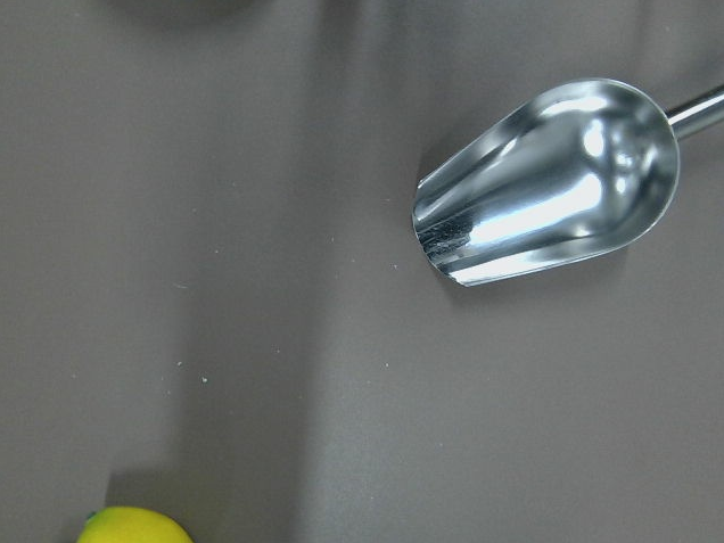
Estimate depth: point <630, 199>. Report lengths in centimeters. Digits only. 29.3
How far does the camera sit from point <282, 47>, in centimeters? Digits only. 33.1
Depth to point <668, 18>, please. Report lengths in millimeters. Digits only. 322
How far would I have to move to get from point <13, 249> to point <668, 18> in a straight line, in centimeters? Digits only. 44.0
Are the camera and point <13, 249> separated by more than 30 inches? No
